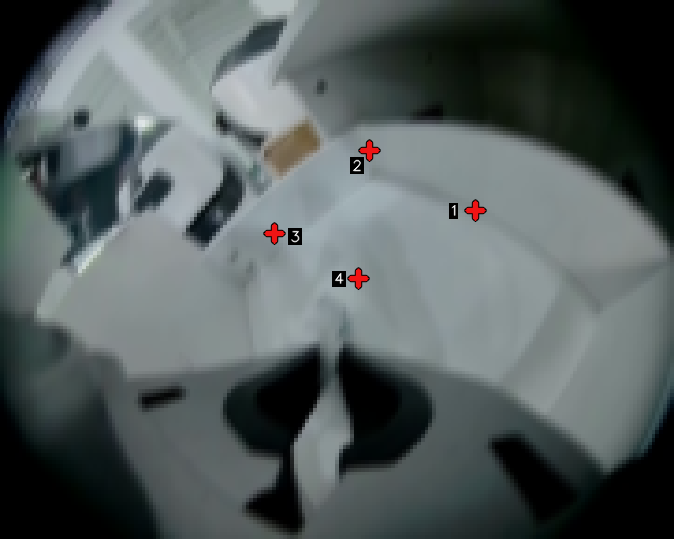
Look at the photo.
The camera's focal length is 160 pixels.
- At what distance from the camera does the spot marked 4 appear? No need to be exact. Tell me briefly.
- The spot marked 4 sits about 153 millimeters away.
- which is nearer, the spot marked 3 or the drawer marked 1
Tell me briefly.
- Looks like the drawer marked 1.
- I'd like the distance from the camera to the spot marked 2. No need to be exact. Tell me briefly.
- The depth is 189 millimeters.
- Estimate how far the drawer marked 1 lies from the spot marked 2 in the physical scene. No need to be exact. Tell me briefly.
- Close to 156 millimeters.
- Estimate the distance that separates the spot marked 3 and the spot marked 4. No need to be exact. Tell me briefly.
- Just about 138 millimeters.
